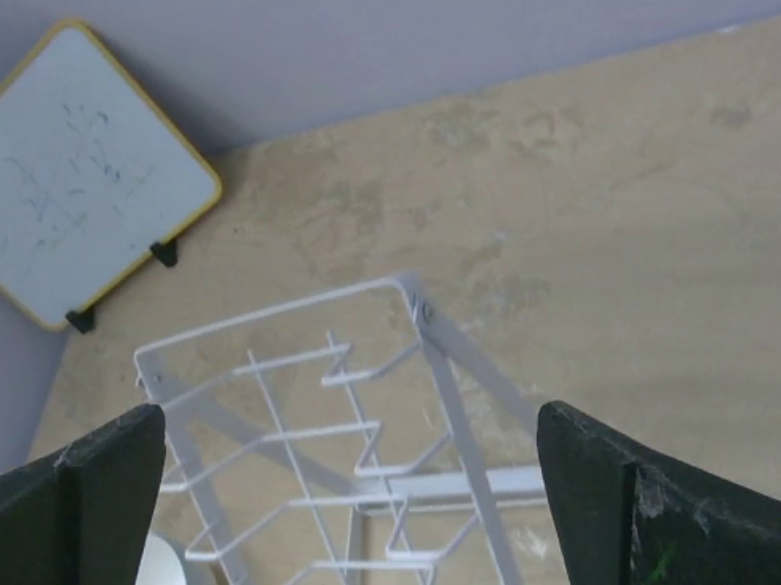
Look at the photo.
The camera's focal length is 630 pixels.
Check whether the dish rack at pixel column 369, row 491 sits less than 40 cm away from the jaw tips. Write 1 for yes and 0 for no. 1
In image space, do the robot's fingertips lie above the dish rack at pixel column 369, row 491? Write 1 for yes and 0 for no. 1
